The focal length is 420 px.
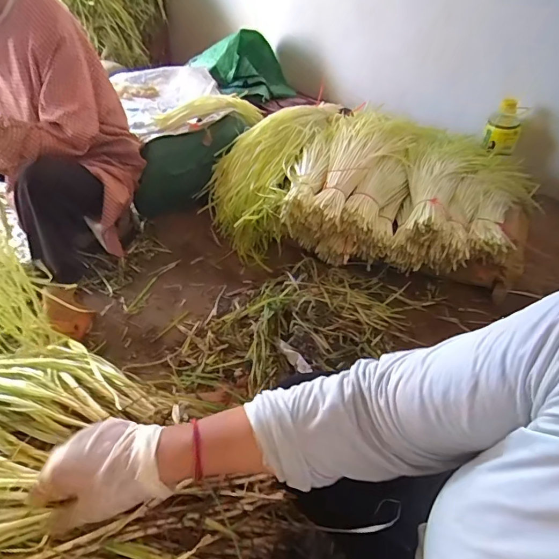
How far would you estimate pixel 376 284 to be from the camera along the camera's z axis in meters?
1.129

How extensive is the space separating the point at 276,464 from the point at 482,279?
88.4cm

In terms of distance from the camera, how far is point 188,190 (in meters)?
1.359

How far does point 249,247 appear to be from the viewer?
125.5 centimetres

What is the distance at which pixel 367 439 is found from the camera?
367 mm

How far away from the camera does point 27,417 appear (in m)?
0.483

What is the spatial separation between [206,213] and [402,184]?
0.621m

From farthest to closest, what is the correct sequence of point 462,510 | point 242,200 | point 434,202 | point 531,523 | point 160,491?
1. point 242,200
2. point 434,202
3. point 160,491
4. point 462,510
5. point 531,523

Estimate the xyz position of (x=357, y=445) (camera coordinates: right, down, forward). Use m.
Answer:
(0.069, 0.146, 0.368)

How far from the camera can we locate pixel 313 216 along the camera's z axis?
1.038 metres

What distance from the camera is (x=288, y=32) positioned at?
1701 mm

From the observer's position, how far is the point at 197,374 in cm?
96.1

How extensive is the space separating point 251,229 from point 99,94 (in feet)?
1.676

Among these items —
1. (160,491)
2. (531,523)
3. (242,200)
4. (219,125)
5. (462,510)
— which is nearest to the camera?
(531,523)

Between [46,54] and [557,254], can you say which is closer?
[46,54]

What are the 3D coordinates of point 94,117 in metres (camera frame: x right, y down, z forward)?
(-0.451, -0.396, 1.016)

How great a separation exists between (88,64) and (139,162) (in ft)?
0.864

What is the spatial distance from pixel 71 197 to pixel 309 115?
743 millimetres

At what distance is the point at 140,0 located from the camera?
2154mm

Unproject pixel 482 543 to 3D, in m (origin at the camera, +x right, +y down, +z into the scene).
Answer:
(0.122, 0.159, 0.251)

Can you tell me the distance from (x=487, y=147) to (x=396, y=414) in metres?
1.286

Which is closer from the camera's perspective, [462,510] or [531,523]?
[531,523]
